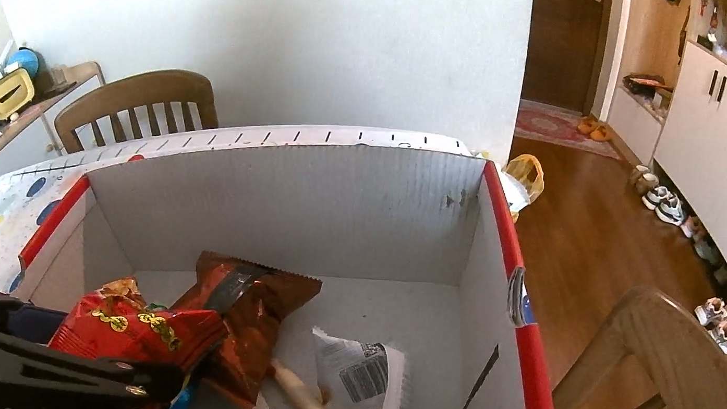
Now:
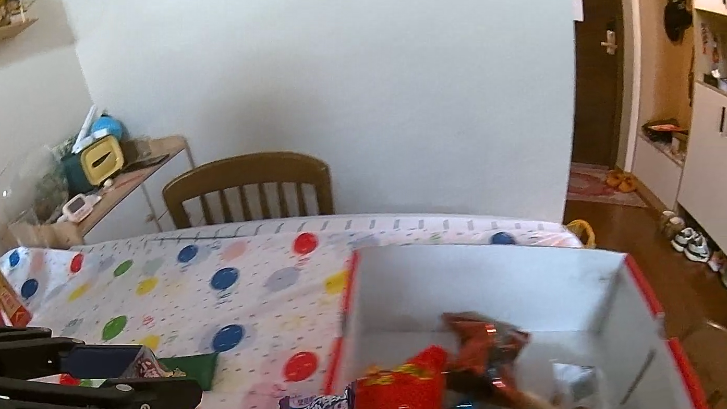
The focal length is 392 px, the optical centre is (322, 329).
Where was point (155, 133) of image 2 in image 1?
[70, 61]
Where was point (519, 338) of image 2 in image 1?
[284, 287]
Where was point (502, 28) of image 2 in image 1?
out of view
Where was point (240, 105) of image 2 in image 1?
[151, 25]
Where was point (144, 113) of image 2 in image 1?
[60, 42]
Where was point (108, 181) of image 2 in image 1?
[14, 115]
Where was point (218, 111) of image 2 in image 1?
[130, 34]
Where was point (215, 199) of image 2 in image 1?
[107, 124]
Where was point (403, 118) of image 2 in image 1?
[324, 32]
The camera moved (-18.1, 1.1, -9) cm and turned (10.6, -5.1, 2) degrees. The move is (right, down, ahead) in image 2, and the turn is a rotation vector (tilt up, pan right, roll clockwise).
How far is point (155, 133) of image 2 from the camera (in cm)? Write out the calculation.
Same point in image 1: (70, 61)
Lens distortion: too large to triangulate
Depth by eye ≈ 115.1 cm
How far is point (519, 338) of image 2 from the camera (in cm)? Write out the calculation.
Same point in image 1: (284, 287)
Lens distortion: too large to triangulate
Depth by eye ≈ 32.8 cm
